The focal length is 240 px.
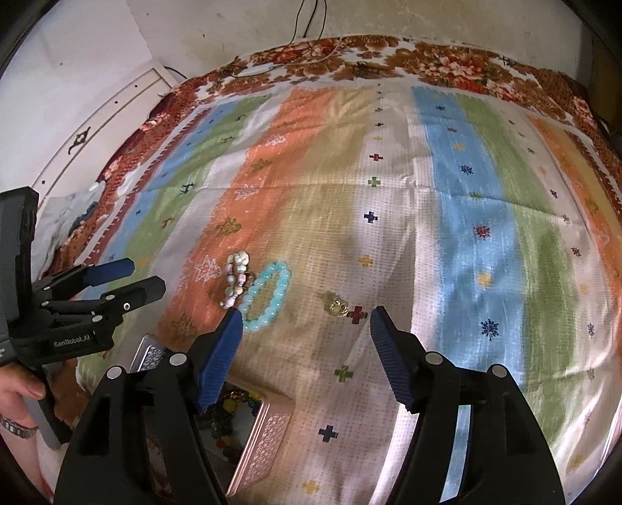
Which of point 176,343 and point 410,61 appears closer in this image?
point 176,343

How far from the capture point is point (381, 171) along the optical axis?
30.4 centimetres

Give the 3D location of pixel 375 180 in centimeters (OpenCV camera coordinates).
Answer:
(8.6, -9.9, 29.9)

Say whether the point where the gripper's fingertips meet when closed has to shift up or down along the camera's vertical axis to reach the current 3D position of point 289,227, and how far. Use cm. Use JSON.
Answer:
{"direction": "up", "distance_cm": 7.0}

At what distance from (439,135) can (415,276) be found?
274mm

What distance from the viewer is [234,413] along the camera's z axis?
18.1 centimetres

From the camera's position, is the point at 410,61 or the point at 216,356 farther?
the point at 410,61

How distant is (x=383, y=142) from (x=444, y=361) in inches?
13.95

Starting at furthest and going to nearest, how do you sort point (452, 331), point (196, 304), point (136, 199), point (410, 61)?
point (410, 61)
point (136, 199)
point (196, 304)
point (452, 331)

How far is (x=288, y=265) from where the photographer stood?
263 millimetres

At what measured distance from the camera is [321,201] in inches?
11.94

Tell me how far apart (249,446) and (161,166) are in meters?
0.612

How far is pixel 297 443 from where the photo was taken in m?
0.159

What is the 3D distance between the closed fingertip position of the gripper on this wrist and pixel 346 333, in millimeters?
96

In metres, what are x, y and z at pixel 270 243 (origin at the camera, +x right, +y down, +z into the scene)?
(-0.048, -0.014, 0.287)

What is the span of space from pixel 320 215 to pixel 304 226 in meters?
0.024

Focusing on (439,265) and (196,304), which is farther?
(196,304)

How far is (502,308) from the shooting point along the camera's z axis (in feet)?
0.602

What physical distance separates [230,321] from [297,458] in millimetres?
155

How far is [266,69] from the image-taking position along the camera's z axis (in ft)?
2.245

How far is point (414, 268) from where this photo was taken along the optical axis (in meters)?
0.229

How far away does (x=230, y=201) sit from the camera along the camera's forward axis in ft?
1.142

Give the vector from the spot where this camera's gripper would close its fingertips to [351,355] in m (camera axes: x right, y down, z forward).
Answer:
(0.035, 0.054, 0.068)

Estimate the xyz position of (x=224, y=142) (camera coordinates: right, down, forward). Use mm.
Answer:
(-189, -246, 462)

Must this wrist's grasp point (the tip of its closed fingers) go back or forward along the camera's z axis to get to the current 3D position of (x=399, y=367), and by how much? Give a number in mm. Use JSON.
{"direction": "back", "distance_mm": 54}

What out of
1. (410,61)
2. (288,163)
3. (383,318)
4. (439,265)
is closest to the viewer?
(383,318)

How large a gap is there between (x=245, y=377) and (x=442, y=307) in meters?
0.203
